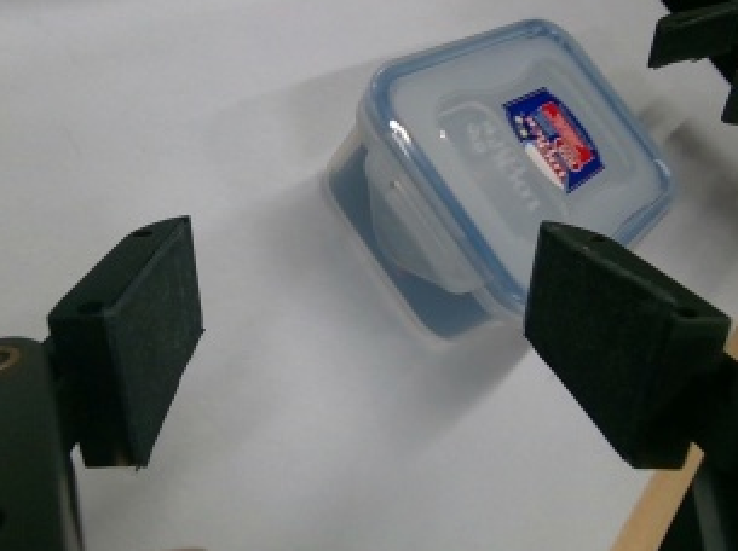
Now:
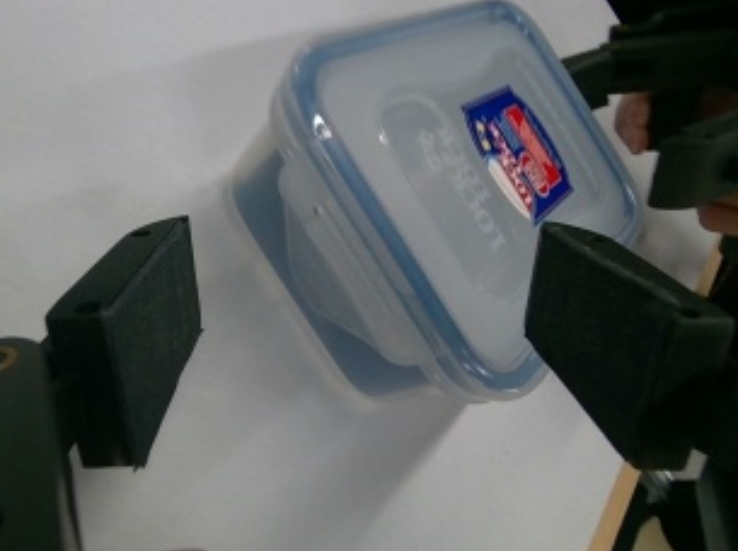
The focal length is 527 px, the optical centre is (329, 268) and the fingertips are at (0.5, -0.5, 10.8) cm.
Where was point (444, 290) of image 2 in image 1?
[490, 237]
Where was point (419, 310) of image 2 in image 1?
[471, 249]
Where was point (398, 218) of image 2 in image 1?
[453, 186]
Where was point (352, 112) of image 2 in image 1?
[417, 113]
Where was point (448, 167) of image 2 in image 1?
[492, 150]
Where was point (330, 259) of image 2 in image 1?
[403, 220]
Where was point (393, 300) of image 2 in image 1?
[451, 244]
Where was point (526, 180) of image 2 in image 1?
[559, 158]
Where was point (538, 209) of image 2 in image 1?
[570, 181]
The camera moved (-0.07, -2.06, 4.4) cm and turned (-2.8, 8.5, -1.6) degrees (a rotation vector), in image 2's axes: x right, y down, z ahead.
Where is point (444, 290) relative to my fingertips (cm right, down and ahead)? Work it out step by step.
Same point in image 1: (490, 237)
Lens distortion: small
With the camera's turn undone = (490, 237) rotated by (2.8, -8.5, 1.6) degrees = (409, 216)
Disparity in y = 216 - 290 = -74 px
Pixels from centre = 216 - 268 = -52 px
Depth = (focal length * move down - pixels from centre * move ahead) / disparity = (527 * (-2.06) - (-52) * 4.4) / (-74) = (-1085.62 - (-228.8)) / (-74) = -856.82 / (-74) = 11.6 cm
Right of the camera = (x - centre x) * depth / focal length = (444 - 329) * 11.6 / 527 = 2.5 cm
Down from the camera = (y - centre y) * depth / focal length = (290 - 268) * 11.6 / 527 = 0.5 cm
Offset = (right, down, depth) - fingertips = (2.5, 0.5, 11.6) - (0.5, -0.5, 10.8) = (2.0, 1.0, 0.8) cm
Between the fingers? maybe
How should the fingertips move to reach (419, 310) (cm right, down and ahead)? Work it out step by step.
Same point in image 1: (471, 249)
Lens distortion: small
With the camera's turn undone = (471, 249) rotated by (2.8, -8.5, 1.6) degrees = (391, 227)
Disparity in y = 227 - 310 = -83 px
Pixels from centre = 227 - 268 = -41 px
Depth = (focal length * move down - pixels from centre * move ahead) / disparity = (527 * (-2.06) - (-41) * 4.4) / (-83) = (-1085.62 - (-180.4)) / (-83) = -905.22 / (-83) = 10.9 cm
Right of the camera = (x - centre x) * depth / focal length = (419 - 329) * 10.9 / 527 = 1.9 cm
Down from the camera = (y - centre y) * depth / focal length = (310 - 268) * 10.9 / 527 = 0.9 cm
Offset = (right, down, depth) - fingertips = (1.9, 0.9, 10.9) - (0.5, -0.5, 10.8) = (1.4, 1.4, 0.1) cm
Between the fingers? maybe
